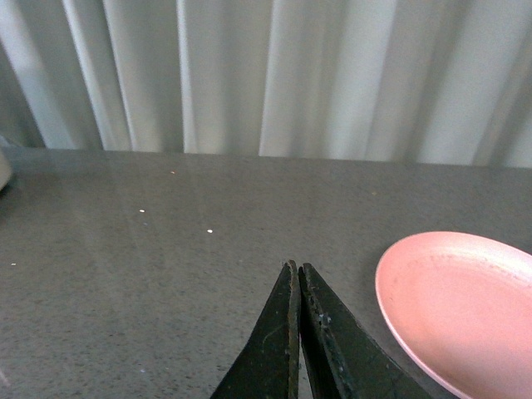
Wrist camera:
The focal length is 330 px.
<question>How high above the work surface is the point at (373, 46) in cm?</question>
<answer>Its height is 21.4 centimetres.</answer>
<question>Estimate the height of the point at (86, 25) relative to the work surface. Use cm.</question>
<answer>Its height is 24.3 centimetres.</answer>
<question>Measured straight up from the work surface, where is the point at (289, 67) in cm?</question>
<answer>Its height is 18.0 centimetres.</answer>
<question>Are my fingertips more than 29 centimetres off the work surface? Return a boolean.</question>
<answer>False.</answer>
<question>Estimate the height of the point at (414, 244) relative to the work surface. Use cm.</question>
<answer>It's 2.0 centimetres up.</answer>
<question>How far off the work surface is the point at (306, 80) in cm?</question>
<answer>It's 15.7 centimetres up.</answer>
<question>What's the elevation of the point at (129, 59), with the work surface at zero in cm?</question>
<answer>Its height is 19.2 centimetres.</answer>
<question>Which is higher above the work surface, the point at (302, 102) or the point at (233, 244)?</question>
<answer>The point at (302, 102) is higher.</answer>
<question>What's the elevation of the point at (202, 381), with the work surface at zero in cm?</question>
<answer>It's 0.0 centimetres up.</answer>
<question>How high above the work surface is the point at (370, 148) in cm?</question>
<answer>It's 2.8 centimetres up.</answer>
